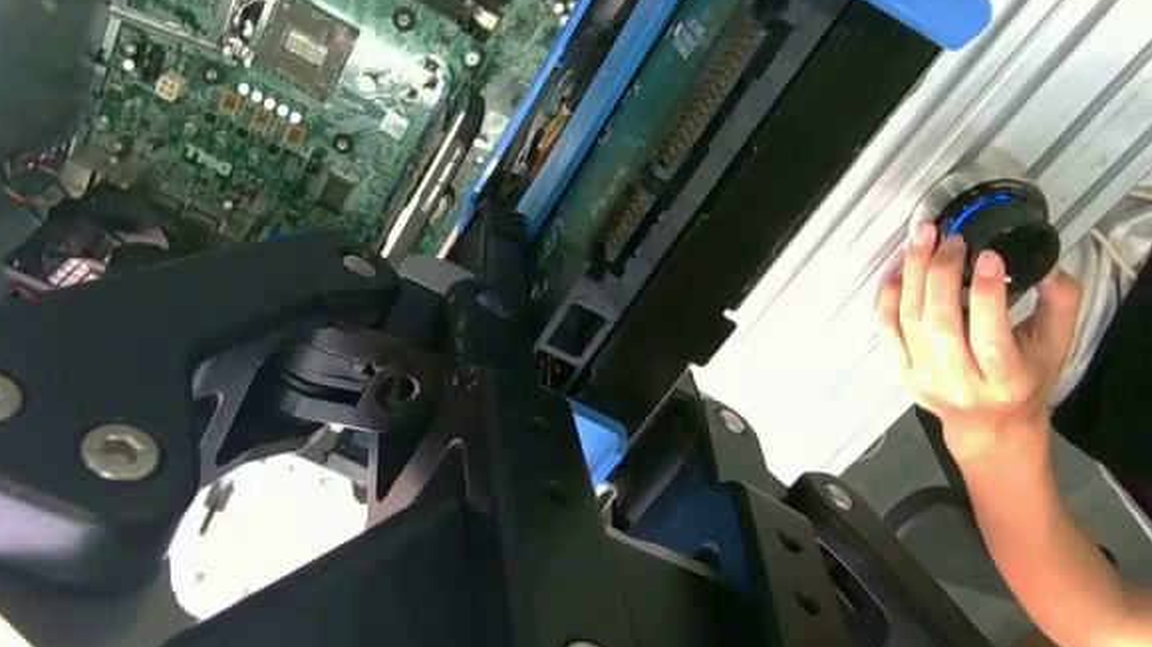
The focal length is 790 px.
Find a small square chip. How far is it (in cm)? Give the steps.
Pixel: (304, 48)
Edges: (269, 26), (344, 64)
Apparent size = √((344 - 269)² + (64 - 26)²) = 84 px
Real size ≈ 4.0 cm
Depth = focal length · real size / apparent size = 790 · 4.0 / 84 = 37.6 cm
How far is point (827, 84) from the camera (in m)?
0.10
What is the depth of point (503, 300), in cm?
12.1
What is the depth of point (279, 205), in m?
0.45
